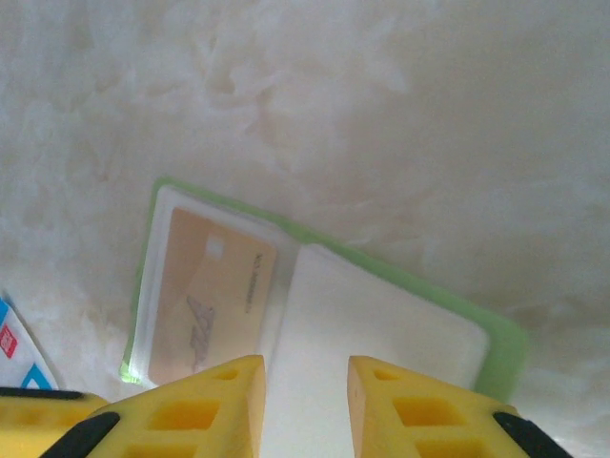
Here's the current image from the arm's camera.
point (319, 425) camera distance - 142 millimetres
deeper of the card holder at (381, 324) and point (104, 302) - point (104, 302)
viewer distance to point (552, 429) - 108 millimetres
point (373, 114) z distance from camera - 125 millimetres
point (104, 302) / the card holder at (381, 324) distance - 150 millimetres
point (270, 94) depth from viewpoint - 142 millimetres
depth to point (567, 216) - 102 millimetres
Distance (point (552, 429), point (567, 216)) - 62 millimetres
